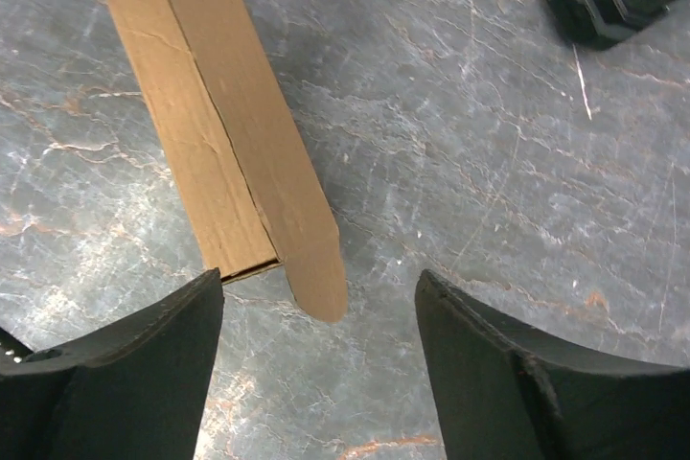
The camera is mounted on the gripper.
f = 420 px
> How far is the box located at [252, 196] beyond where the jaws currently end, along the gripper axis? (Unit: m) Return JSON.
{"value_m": 0.039}
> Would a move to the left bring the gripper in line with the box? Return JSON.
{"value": true}
